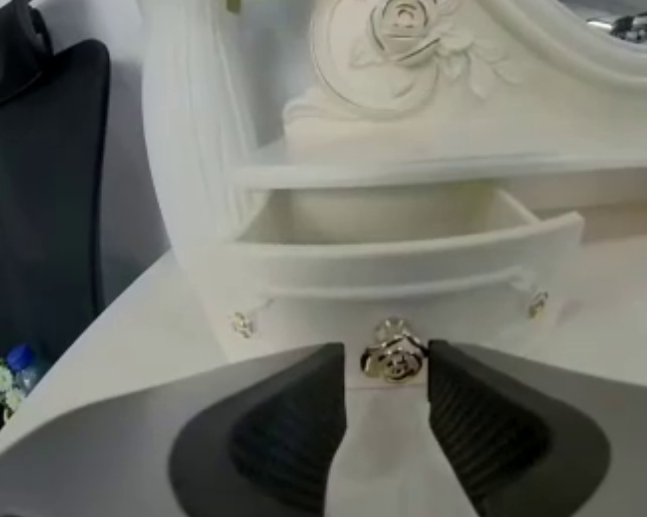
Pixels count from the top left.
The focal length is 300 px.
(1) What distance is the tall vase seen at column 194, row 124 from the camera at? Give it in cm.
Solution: 19.3 centimeters
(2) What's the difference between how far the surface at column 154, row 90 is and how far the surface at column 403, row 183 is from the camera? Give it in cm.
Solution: 4.1 centimeters
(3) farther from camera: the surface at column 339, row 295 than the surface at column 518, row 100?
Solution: no
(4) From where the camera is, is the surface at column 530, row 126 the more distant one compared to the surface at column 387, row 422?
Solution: yes
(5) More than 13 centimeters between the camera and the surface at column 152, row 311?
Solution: yes
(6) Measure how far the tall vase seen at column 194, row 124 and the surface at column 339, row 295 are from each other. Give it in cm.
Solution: 16.5 centimeters
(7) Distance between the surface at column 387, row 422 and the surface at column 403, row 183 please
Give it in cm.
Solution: 11.4 centimeters
